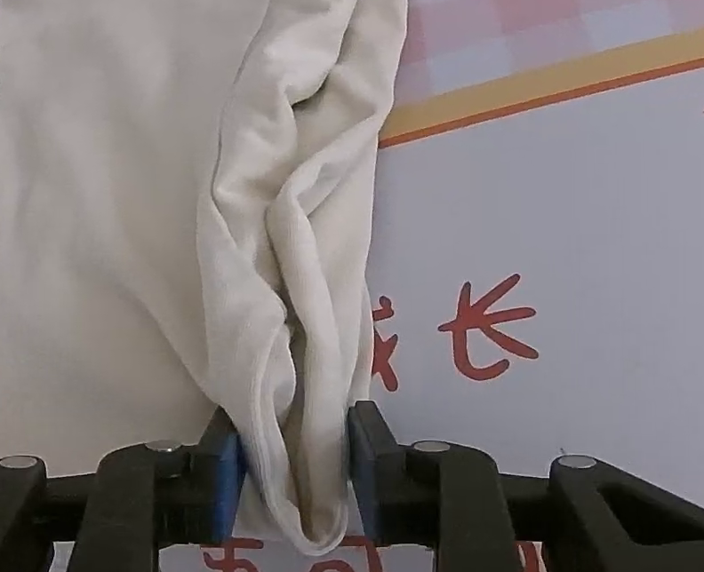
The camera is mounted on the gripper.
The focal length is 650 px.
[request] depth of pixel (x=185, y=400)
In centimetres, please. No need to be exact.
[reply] ~16 cm.
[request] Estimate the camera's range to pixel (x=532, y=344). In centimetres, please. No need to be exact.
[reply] ~16 cm.
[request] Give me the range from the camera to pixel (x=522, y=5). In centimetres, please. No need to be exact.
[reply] ~20 cm.
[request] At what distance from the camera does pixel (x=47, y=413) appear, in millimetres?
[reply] ~181 mm.
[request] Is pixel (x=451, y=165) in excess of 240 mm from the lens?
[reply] No.
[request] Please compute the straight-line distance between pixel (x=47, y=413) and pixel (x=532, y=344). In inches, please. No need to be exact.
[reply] ~5 in.
